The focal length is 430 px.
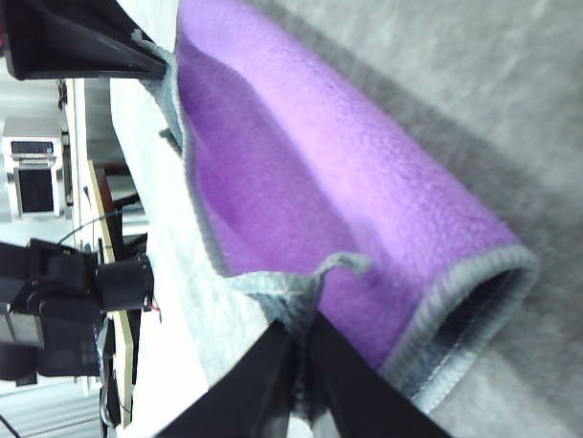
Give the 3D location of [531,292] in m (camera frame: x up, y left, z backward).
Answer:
(-0.018, -0.059, -0.105)

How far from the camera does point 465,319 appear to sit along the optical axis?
0.379 feet

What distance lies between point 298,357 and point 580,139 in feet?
0.268

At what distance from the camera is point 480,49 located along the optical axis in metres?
0.114

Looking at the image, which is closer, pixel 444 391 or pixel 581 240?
pixel 581 240

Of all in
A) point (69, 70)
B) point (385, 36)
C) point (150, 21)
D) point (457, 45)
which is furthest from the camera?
point (150, 21)

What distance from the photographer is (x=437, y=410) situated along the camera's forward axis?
13.5 centimetres

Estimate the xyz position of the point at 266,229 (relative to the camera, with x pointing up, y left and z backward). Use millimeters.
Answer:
(-4, 10, -168)

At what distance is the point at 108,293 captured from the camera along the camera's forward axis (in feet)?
1.680

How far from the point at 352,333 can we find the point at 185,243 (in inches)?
11.49

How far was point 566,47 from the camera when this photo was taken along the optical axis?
95 mm

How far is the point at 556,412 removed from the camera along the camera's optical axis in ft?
0.333

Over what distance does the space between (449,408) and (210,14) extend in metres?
0.222

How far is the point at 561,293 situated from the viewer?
3.90 inches

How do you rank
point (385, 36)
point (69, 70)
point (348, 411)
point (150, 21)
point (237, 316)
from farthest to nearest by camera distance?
point (150, 21) > point (237, 316) > point (69, 70) > point (385, 36) > point (348, 411)

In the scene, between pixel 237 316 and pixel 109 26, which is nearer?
pixel 109 26

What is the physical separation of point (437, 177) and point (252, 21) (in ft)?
0.442

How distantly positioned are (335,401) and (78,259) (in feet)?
1.674

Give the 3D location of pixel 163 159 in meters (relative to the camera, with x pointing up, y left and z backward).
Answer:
(0.061, 0.132, -0.450)

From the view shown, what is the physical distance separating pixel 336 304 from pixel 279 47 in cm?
11.7

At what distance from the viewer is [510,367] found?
4.40 inches

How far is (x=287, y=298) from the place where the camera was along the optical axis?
0.321 ft

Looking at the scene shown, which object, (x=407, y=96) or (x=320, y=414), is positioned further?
(x=407, y=96)
